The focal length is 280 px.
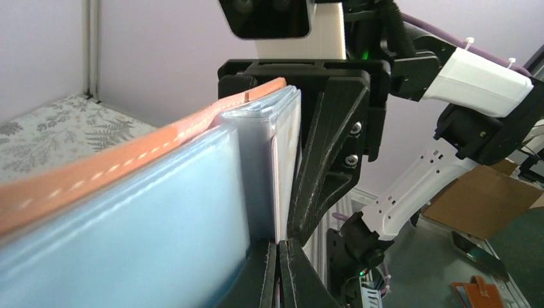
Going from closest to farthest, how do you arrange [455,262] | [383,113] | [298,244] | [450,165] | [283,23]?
1. [298,244]
2. [283,23]
3. [383,113]
4. [450,165]
5. [455,262]

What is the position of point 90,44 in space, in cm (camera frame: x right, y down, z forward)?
(-47.7, -28.4, 71.8)

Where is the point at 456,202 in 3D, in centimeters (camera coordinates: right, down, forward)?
(54.9, 14.7, 82.3)

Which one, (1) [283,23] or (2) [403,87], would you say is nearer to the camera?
(1) [283,23]

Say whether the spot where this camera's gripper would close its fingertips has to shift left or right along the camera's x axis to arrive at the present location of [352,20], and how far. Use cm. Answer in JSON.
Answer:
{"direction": "right", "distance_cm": 5.6}

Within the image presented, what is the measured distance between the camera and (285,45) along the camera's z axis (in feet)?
0.57

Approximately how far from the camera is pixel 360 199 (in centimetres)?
82.7

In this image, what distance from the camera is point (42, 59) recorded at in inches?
24.21

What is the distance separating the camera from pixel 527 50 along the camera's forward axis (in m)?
0.59

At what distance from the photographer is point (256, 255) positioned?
78 millimetres

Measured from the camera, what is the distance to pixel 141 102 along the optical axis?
2.641 ft

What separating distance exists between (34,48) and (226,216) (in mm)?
750

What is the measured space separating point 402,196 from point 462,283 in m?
0.40

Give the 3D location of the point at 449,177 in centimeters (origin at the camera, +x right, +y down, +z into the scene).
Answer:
(27.0, 3.7, 42.2)

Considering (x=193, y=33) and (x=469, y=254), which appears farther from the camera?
(x=469, y=254)

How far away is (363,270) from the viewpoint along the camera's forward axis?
54.0cm

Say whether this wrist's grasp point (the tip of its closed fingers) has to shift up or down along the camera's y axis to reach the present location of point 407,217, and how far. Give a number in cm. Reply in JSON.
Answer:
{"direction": "down", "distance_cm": 7.7}

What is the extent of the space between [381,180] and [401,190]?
0.39 m

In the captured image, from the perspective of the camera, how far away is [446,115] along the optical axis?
1.378 ft

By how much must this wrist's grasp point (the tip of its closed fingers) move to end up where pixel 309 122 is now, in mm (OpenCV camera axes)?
(18, -51, 60)

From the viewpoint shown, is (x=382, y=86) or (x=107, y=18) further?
(x=107, y=18)

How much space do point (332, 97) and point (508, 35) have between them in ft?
2.27

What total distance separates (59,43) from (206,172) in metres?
0.80

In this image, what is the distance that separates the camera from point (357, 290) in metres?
0.55

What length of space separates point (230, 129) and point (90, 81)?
0.89 m

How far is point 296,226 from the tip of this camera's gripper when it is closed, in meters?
0.01

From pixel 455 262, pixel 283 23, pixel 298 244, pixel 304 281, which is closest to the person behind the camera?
pixel 304 281
